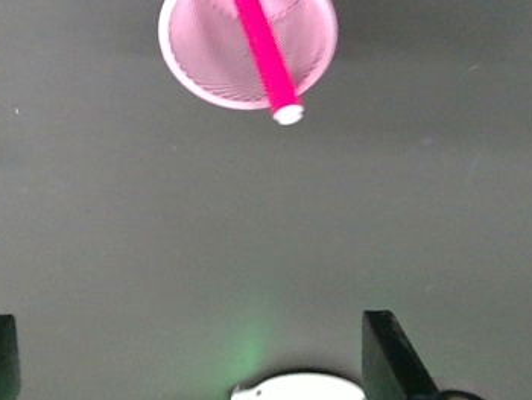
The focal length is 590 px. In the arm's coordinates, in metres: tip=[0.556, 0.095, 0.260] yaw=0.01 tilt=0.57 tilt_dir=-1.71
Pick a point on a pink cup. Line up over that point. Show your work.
Pink cup: at (247, 8)
Where the gripper would land: (241, 24)
Offset right in the picture ≈ 0.002 m
Offset up in the picture ≈ 0.005 m
Picture right, in the arm's axes = (cos(yaw), sin(yaw)) = (cos(0.01), sin(0.01)) = (1.000, 0.010)
Picture up, in the arm's axes = (-sin(yaw), cos(yaw)) = (-0.010, 1.000)
Move = offset right × picture right + offset up × picture up = 0.002 × (1.000, 0.010) + 0.005 × (-0.010, 1.000) = (0.002, 0.005) m
New position = tip + move = (0.556, 0.095) + (0.002, 0.005) = (0.558, 0.100) m
Distance to move = √(0.002² + 0.005²) = 0.005 m
Lined up before the move (within 0.02 m)? 0.005 < 0.02, so yes
